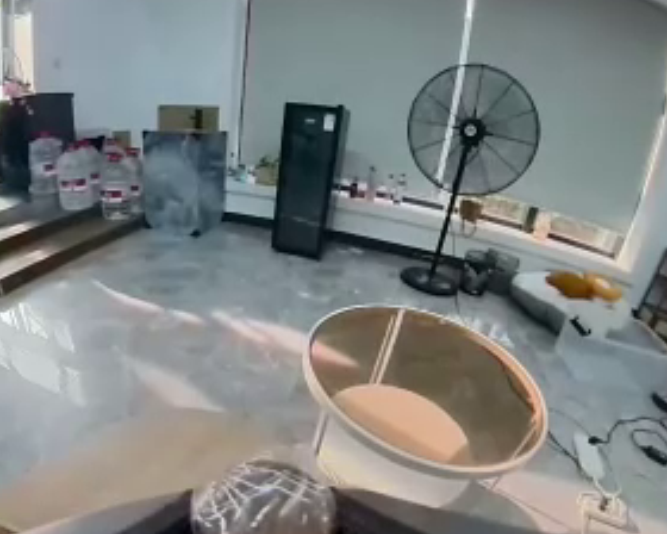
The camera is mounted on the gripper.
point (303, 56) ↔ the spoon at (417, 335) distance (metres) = No spoon in view.
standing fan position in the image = (470, 137)
